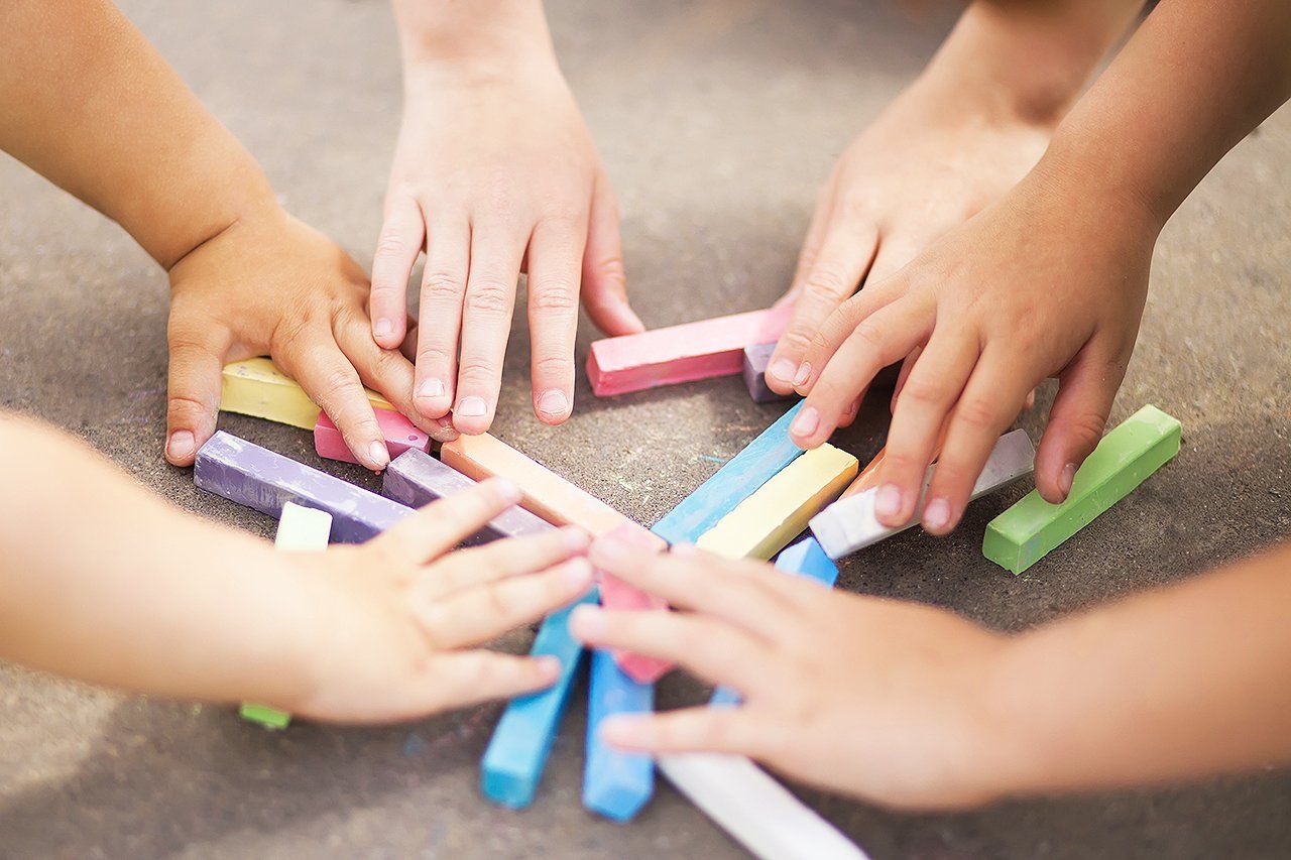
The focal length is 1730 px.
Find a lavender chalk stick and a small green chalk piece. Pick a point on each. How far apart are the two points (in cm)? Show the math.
Lavender chalk stick: at (290, 484), depth ≈ 51.2 cm
Small green chalk piece: at (1087, 491), depth ≈ 51.8 cm
Gap across the image ≈ 23.7 cm
Depth gap = 51.8 − 51.2 = 0.6 cm
Distance = √(gap across the image² + depth gap²) = √(23.7² + 0.6²) = 23.7 cm
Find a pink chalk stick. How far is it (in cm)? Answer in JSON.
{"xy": [681, 352], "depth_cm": 57.4}
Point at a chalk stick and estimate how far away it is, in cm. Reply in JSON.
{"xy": [290, 541], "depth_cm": 49.5}
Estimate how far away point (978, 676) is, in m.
0.440
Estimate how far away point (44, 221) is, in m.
0.642
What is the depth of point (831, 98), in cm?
74.0
